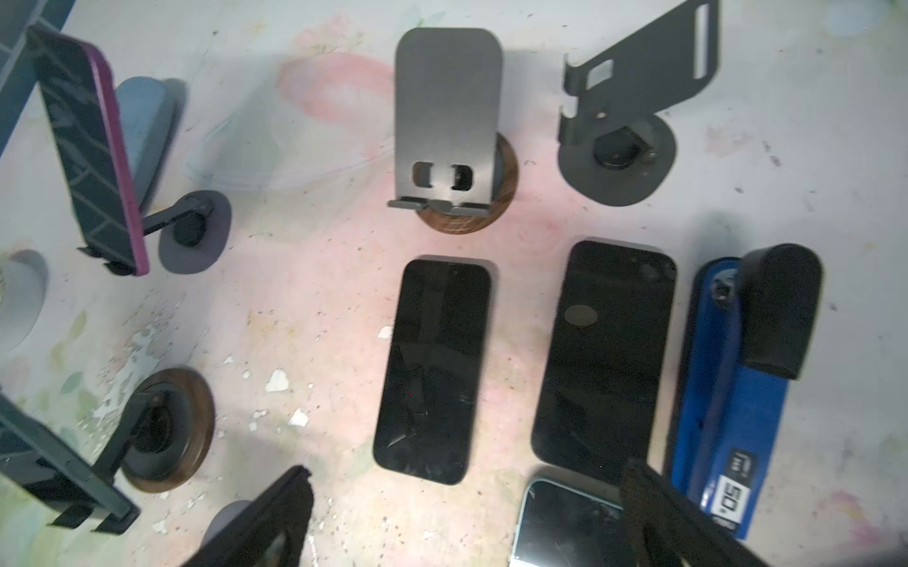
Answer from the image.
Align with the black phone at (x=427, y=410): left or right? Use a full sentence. To center on the black phone at (x=427, y=410), the arm must translate left.
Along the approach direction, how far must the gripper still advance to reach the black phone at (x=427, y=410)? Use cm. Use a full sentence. The gripper's remaining advance to be level with the black phone at (x=427, y=410) is 11.2 cm.
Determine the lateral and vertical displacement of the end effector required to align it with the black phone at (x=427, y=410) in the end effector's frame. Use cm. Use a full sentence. In the end effector's frame, pointing the fingers straight at the black phone at (x=427, y=410) calls for a shift of 2.3 cm to the left and 8.7 cm down.
